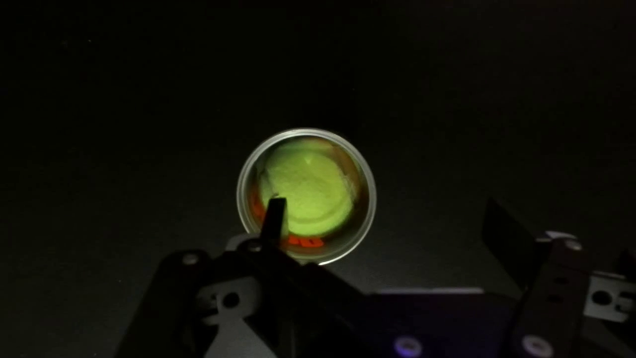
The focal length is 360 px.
Query: What's the straight distance from pixel (150,243) over to pixel (13,70) (millimetres)? Tell me briefly.
Result: Close to 251 mm.
Query: Give me the range from the camera to pixel (150,243). (Unit: millimetres) Answer in a sentence.
Result: Its depth is about 440 mm.
Query: Give the depth of pixel (224,90) relative to the camera. (Unit: millimetres) Answer in a sentence.
Result: Its depth is about 410 mm.
Query: Need depth of pixel (428,194) from the camera. (Unit: millimetres) Answer in a sentence.
Result: I'd estimate 415 mm.
Query: Depth of pixel (528,65) from the viewer (millimetres)? Answer in a sentence.
Result: I'd say 390 mm.
Query: What's the z-distance of pixel (288,73) from the camera (millimetres)? Tell me briefly.
Result: Maybe 404 mm.
